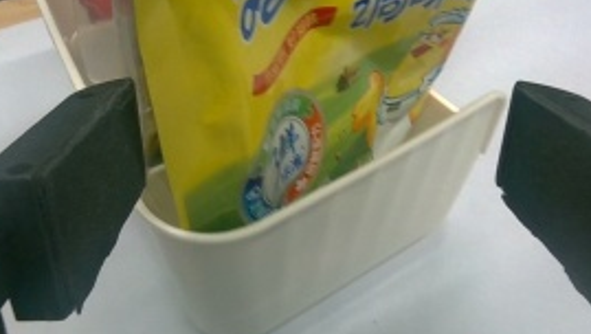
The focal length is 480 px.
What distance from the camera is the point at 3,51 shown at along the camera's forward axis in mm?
337

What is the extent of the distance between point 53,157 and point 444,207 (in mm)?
174

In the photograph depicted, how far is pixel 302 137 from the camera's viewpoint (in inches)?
5.84

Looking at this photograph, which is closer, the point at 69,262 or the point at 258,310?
the point at 69,262

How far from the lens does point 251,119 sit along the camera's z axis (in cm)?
11.4

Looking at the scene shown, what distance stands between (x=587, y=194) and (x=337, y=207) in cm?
7.1

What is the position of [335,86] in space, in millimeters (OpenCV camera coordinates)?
(13, -26, 152)

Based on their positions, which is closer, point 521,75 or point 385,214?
point 385,214

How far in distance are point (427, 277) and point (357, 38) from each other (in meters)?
0.118

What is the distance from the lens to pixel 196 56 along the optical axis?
0.302ft

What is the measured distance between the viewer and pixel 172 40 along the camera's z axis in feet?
0.286

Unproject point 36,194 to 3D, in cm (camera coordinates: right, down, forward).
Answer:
(-3.7, 0.4, 6.8)

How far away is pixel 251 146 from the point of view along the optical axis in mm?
119

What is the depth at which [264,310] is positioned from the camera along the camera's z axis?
6.70 inches

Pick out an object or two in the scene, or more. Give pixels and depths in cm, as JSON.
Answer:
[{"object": "cream bin", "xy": [321, 240], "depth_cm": 15.3}, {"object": "yellow bouillon pouch", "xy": [310, 31], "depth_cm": 13.0}]

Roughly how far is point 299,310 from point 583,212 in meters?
0.130

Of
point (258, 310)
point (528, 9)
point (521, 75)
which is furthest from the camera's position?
point (528, 9)

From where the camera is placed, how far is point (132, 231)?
0.229m
